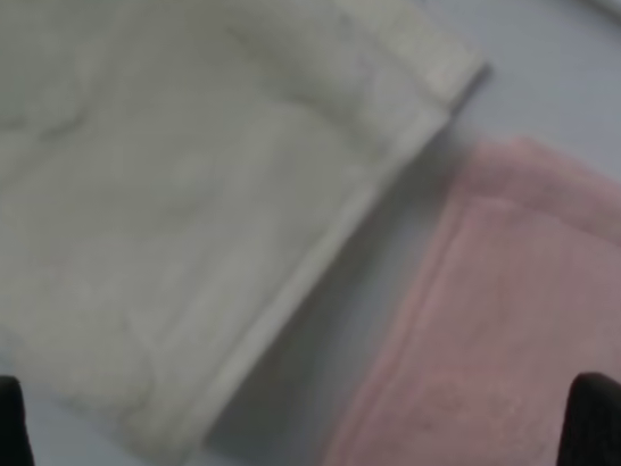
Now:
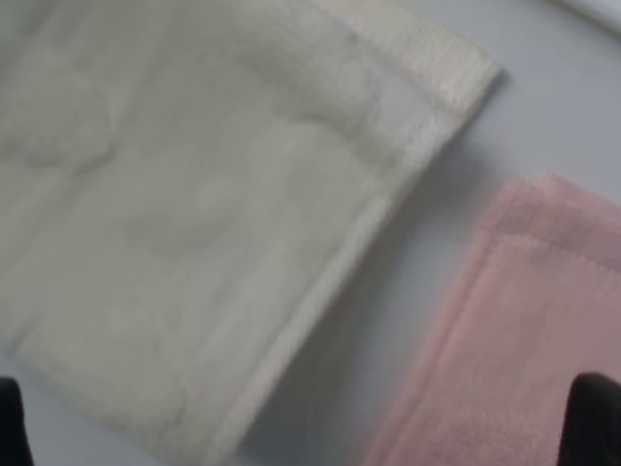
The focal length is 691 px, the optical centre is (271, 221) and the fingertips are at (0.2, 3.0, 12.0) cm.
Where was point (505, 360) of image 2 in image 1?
[481, 325]
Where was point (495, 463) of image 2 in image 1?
[473, 428]
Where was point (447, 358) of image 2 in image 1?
[424, 323]
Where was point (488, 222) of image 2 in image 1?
[462, 186]
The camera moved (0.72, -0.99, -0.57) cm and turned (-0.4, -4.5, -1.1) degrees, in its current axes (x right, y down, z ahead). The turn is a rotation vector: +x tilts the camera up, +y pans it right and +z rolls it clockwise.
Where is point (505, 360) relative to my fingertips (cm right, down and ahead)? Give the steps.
In image 1: (481, 325)
Lens distortion: small
With the camera's turn undone = (481, 325) rotated by (0.4, 4.5, 1.1) degrees = (540, 328)
Parallax in x = 540 − 505 = 35 px
Pixels from centre = 540 − 271 = 269 px
Depth = (focal length × move right − pixels from centre × move ahead) / parallax = (691 × 0.72 − 269 × (-0.57)) / 35 = (497.52 − (-153.33)) / 35 = 650.85 / 35 = 18.6 cm
Right of the camera = (x − centre x) × depth / focal length = (505 − 271) × 18.6 / 691 = 6.3 cm
Down from the camera = (y − centre y) × depth / focal length = (360 − 221) × 18.6 / 691 = 3.7 cm
Offset = (right, down, depth) − fingertips = (6.3, 3.7, 18.6) − (0.2, 3.0, 12.0) = (6.1, 0.7, 6.6) cm
Is that point where the fingertips would close? no
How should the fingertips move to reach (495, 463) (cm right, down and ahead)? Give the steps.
In image 1: (473, 428)
Lens distortion: small
With the camera's turn undone = (473, 428) rotated by (0.4, 4.5, 1.1) degrees = (529, 433)
Parallax in x = 529 − 495 = 34 px
Pixels from centre = 529 − 271 = 258 px
Depth = (focal length × move right − pixels from centre × move ahead) / parallax = (691 × 0.72 − 258 × (-0.57)) / 34 = (497.52 − (-147.06)) / 34 = 644.58 / 34 = 19.0 cm
Right of the camera = (x − centre x) × depth / focal length = (495 − 271) × 19.0 / 691 = 6.2 cm
Down from the camera = (y − centre y) × depth / focal length = (463 − 221) × 19.0 / 691 = 6.7 cm
Offset = (right, down, depth) − fingertips = (6.2, 6.7, 19.0) − (0.2, 3.0, 12.0) = (6.0, 3.7, 7.0) cm
Is that point where the fingertips would close? no
